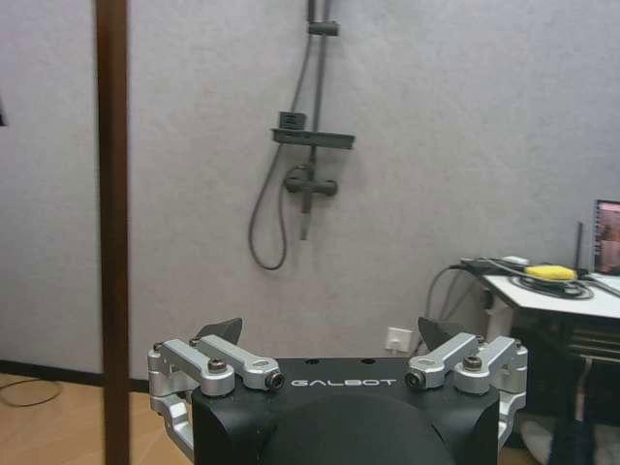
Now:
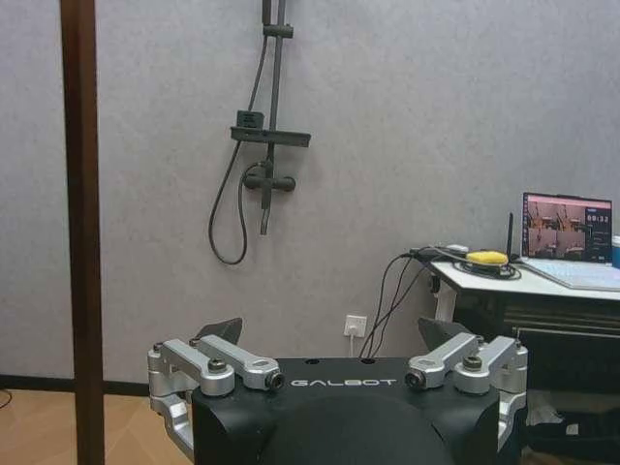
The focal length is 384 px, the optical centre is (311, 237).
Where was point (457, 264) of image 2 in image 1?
[515, 279]
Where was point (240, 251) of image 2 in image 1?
[280, 256]
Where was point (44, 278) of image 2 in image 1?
[91, 277]
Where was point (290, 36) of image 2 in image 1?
[335, 33]
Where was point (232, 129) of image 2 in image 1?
[274, 131]
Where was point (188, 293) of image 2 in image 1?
[227, 297]
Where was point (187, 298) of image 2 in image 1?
[225, 303]
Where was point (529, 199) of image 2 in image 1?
[603, 207]
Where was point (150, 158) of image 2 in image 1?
[193, 161]
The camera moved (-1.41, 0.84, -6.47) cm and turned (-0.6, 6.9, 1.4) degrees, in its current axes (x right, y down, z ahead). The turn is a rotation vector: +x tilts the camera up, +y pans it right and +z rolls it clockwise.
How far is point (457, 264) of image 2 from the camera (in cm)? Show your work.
Match in image 1: (515, 279)
Lens distortion: small
Corrected for the turn = (515, 279) rotated by (0.6, -6.9, -1.4) degrees = (460, 269)
Shift in y = 269 − 264 = 5 px, too small to triangulate
Depth by eye ≈ 122.9 cm
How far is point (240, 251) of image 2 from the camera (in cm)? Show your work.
Match in image 1: (280, 256)
Lens distortion: small
Corrected for the turn = (280, 256) rotated by (0.6, -6.9, -1.4) degrees = (233, 254)
Shift in x = 233 − 240 = -7 px, too small to triangulate
Depth by eye ≈ 150.3 cm
